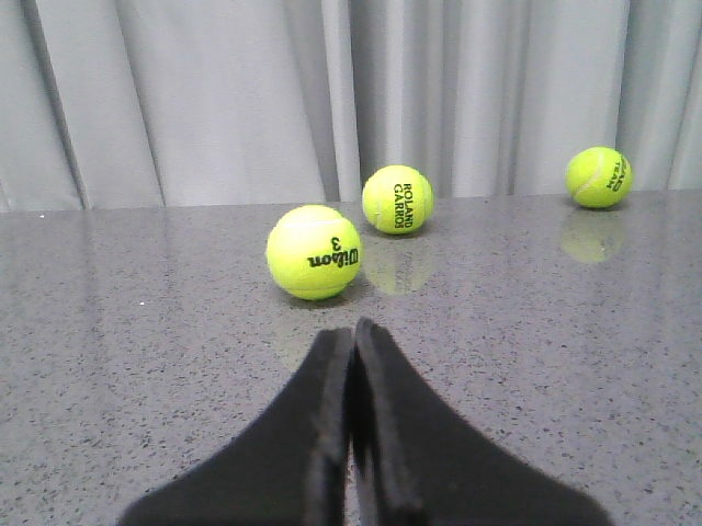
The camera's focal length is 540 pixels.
Operator: Can you tell me which is farther away, the Wilson ball seen at (314,252) or the surface at (621,36)?
Robot: The surface at (621,36), it's more distant.
Operator: distance camera the surface at (459,444)
A rough figure will do.
Robot: Around 3 in.
Operator: I want to know how far the Wilson ball seen at (314,252) is from the surface at (396,321). A rough figure will do.
Robot: About 3 in apart.
Operator: The surface at (477,70) is how far from the camera? A rough figure will do.
Robot: Roughly 24 in.
Operator: between the surface at (26,346) and the surface at (656,54) which is further from camera
Robot: Looks like the surface at (656,54).
